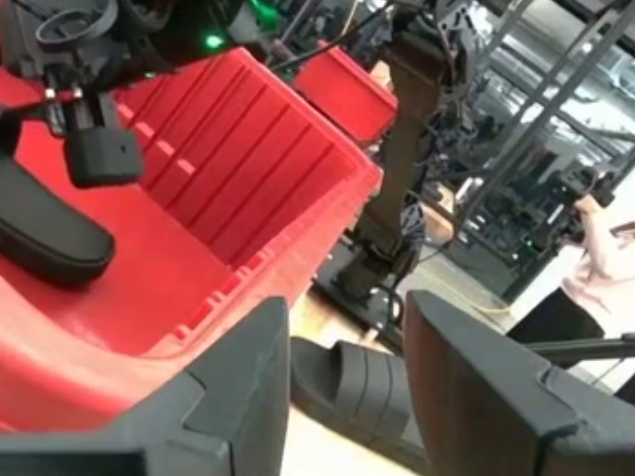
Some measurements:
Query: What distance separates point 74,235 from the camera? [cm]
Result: 47.1 centimetres.
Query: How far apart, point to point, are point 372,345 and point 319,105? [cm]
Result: 182.5 centimetres.
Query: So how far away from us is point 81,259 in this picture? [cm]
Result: 45.5 centimetres.
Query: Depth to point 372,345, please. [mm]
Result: 788 millimetres.
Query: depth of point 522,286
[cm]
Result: 368.8 centimetres.
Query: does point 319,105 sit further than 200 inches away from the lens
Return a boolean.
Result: False
